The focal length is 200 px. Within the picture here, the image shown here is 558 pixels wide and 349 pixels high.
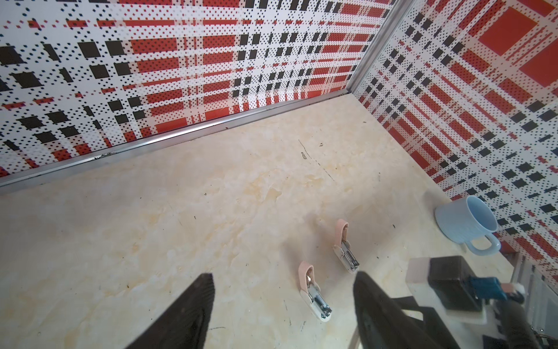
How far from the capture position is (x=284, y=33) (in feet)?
1.53

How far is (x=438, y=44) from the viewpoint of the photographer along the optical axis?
0.58 meters

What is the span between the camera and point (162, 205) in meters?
0.37

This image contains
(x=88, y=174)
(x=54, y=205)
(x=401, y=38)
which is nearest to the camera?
(x=54, y=205)

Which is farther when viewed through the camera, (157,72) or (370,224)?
(370,224)

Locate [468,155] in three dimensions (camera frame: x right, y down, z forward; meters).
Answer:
(0.577, -0.049, 0.613)

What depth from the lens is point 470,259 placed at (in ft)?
1.72

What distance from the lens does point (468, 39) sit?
526 millimetres

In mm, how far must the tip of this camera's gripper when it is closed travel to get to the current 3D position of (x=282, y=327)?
301

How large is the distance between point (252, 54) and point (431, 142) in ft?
2.10

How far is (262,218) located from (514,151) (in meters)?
0.70

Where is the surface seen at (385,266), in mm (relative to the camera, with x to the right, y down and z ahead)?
(229, 197, 440)

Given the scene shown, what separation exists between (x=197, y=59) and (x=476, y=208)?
75.3 centimetres

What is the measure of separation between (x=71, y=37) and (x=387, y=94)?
827 millimetres

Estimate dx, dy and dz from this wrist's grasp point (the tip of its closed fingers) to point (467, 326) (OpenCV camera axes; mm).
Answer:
(165, 77, 81)

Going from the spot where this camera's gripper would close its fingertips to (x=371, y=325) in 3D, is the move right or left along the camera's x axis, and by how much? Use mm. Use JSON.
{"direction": "right", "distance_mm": 35}

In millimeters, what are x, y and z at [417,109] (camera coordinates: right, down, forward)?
(461, -203, 675)

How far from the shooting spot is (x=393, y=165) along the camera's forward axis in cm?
62.3

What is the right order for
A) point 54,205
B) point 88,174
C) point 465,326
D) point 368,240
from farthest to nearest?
1. point 368,240
2. point 88,174
3. point 54,205
4. point 465,326

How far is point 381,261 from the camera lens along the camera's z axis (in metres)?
0.44

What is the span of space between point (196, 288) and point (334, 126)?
618 millimetres

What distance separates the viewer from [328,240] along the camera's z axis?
0.43 m

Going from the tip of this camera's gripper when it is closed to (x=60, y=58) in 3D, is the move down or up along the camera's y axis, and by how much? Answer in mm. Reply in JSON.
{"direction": "up", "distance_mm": 198}

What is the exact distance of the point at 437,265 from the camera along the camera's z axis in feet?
0.59

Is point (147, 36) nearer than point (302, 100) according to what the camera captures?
Yes

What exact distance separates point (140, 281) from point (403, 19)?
3.006 ft

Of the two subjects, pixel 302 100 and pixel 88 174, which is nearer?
pixel 88 174
